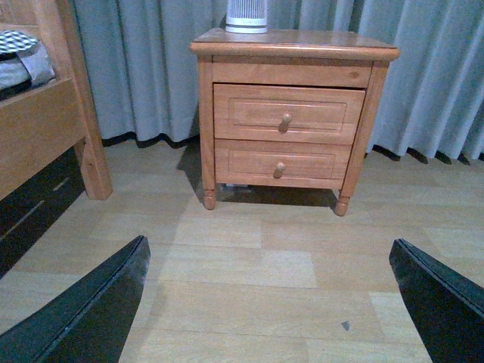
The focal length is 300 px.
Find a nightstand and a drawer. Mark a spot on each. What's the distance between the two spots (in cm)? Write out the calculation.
Nightstand: at (290, 97), depth ≈ 72.4 cm
Drawer: at (249, 113), depth ≈ 74.6 cm
Difference across the image ≈ 10.1 cm
Depth difference = 74.6 - 72.4 = 2.2 cm
Distance = sqrt(difference across the image^2 + depth difference^2) = sqrt(10.1^2 + 2.2^2) = 10.3 cm
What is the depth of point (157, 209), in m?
0.94
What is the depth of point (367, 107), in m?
0.72
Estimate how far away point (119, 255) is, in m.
0.09
